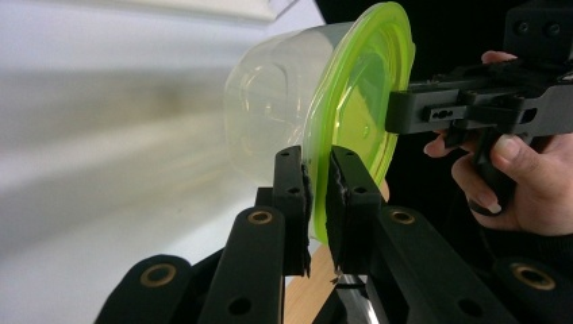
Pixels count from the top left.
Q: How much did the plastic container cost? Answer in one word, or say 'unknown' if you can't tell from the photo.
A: Unknown
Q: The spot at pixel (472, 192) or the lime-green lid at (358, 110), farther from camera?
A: The spot at pixel (472, 192).
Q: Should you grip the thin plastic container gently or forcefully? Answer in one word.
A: Gently
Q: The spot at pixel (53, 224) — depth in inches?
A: Around 5 inches.
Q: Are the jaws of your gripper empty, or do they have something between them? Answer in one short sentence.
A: They have the edge of a plastic container's lid between them.
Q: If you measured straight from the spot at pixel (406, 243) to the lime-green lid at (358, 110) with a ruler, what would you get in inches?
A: Around 4 inches.
